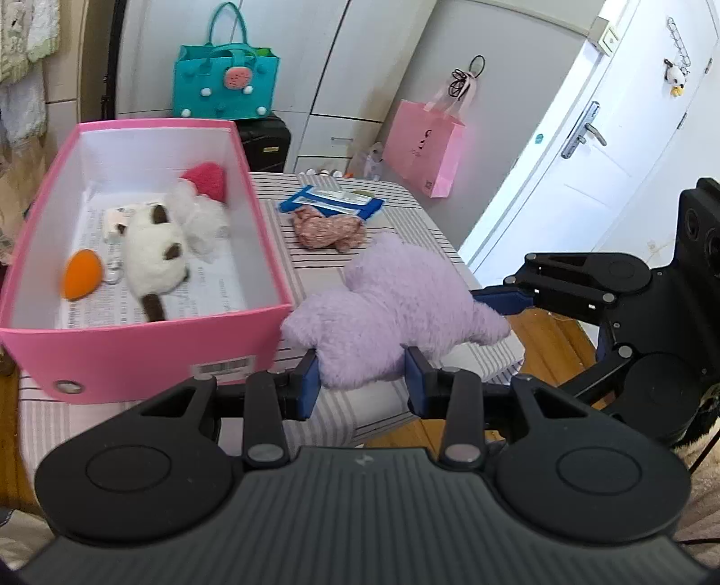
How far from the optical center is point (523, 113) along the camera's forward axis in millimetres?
785

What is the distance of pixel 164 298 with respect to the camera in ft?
0.929

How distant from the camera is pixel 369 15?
0.905 m

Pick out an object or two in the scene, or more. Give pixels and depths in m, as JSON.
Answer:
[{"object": "fluffy purple plush", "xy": [396, 310], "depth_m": 0.162}, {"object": "black suitcase", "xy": [266, 139], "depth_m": 0.902}, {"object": "pink box", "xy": [134, 355], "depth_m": 0.169}, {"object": "teal bag", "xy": [224, 81], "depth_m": 0.718}, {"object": "crumpled floral cloth", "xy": [328, 229], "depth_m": 0.387}, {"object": "striped table", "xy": [351, 405], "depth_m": 0.291}]

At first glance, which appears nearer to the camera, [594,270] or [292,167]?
[594,270]

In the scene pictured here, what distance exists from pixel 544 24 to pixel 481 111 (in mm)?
367

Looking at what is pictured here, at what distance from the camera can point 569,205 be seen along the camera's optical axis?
107.1cm

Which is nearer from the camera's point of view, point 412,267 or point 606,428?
point 606,428

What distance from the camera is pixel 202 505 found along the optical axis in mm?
41

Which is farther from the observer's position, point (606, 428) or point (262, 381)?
point (262, 381)

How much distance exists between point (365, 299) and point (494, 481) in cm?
12.1

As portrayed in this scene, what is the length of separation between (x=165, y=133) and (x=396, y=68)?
1102mm

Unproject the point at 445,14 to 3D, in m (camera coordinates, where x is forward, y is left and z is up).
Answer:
(0.956, -0.315, 1.002)

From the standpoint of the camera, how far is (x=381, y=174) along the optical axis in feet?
4.327

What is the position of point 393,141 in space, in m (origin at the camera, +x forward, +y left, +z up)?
(1.155, -0.114, 0.496)

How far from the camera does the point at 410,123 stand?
107.7 centimetres

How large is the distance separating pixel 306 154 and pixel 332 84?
1.016 ft

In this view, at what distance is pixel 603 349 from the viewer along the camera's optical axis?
0.435 ft
